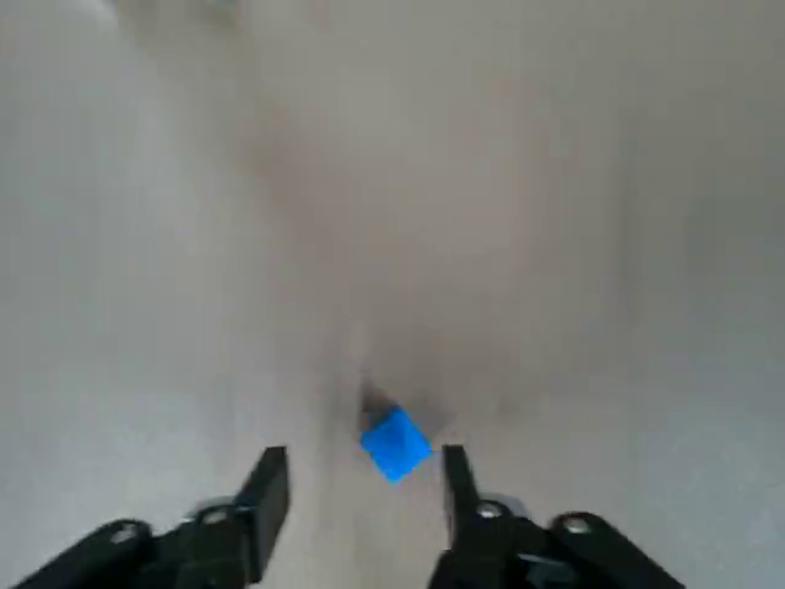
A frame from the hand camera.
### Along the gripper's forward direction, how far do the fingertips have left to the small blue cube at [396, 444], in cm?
2.8

